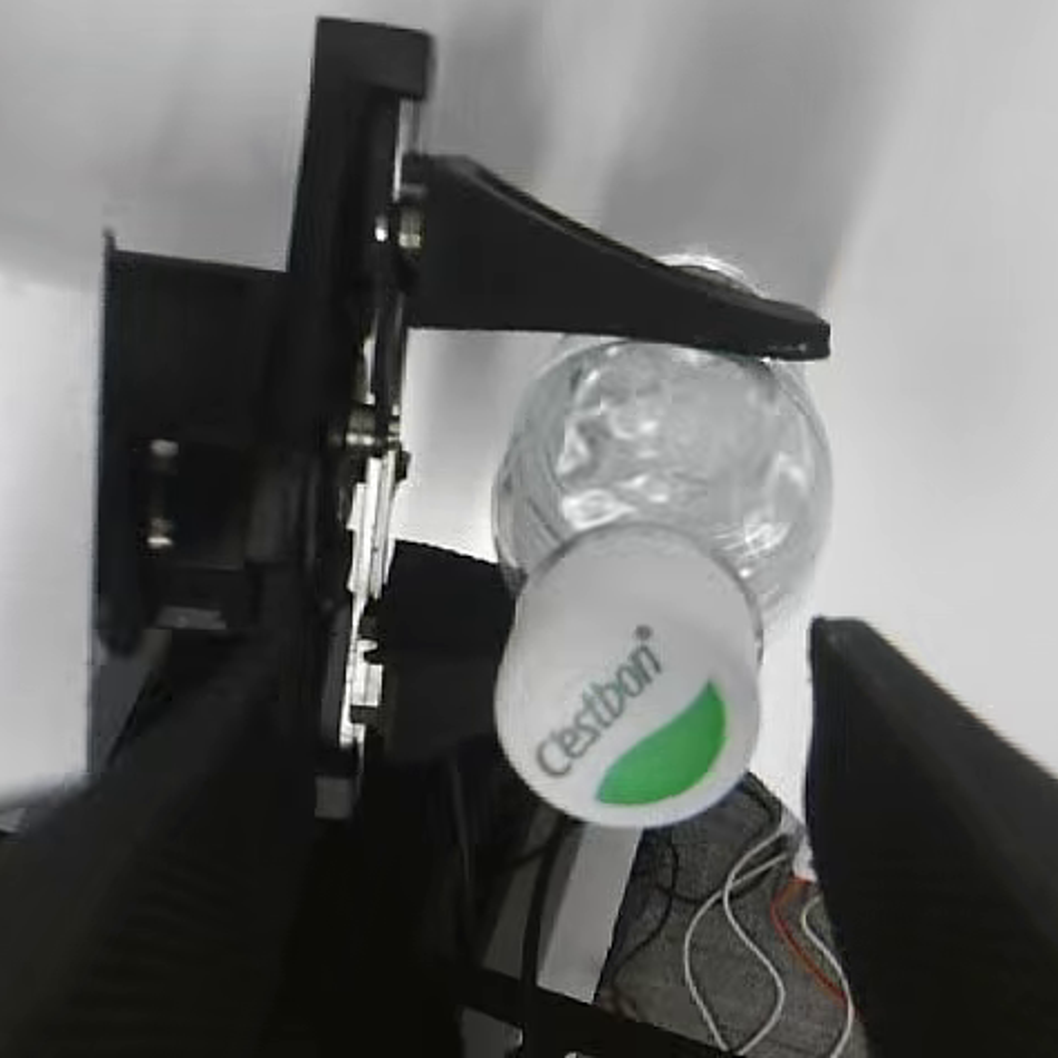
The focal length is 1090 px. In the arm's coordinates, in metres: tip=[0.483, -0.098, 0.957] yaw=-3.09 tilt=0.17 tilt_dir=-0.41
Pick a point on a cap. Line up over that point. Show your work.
Cap: at (632, 686)
Going straight down, the gripper lands at: (562, 698)
Gap right in the image ~ 0.007 m
Gap up in the image ~ 0.003 m
Image right, in the arm's axes = (cos(yaw), sin(yaw)) = (cos(-3.09), sin(-3.09)) = (-0.999, -0.052)
Image up, in the arm's axes = (-sin(yaw), cos(yaw)) = (0.052, -0.999)
Move = gap right * image right + gap up * image up = 0.007 * (-0.999, -0.052) + 0.003 * (0.052, -0.999) = (-0.007, -0.003) m
Goal = tip + move = (0.483, -0.098) + (-0.007, -0.003) = (0.476, -0.101) m
Length of the move = sqrt((-0.007)**2 + (-0.003)**2) = 0.008 m
Lined up already (within 0.02 m)? 0.008 < 0.02, so yes
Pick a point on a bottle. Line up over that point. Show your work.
Bottle: at (666, 465)
Going straight down, the gripper lands at: (562, 698)
Gap right in the image ~ 0.008 m
Gap up in the image ~ 0.007 m
Image right, in the arm's axes = (cos(yaw), sin(yaw)) = (cos(-3.09), sin(-3.09)) = (-0.999, -0.052)
Image up, in the arm's axes = (-sin(yaw), cos(yaw)) = (0.052, -0.999)
Move = gap right * image right + gap up * image up = 0.008 * (-0.999, -0.052) + 0.007 * (0.052, -0.999) = (-0.008, -0.007) m
Goal = tip + move = (0.483, -0.098) + (-0.008, -0.007) = (0.475, -0.105) m
Length of the move = sqrt((-0.008)**2 + (-0.007)**2) = 0.011 m
Lined up already (within 0.02 m)? 0.011 < 0.02, so yes
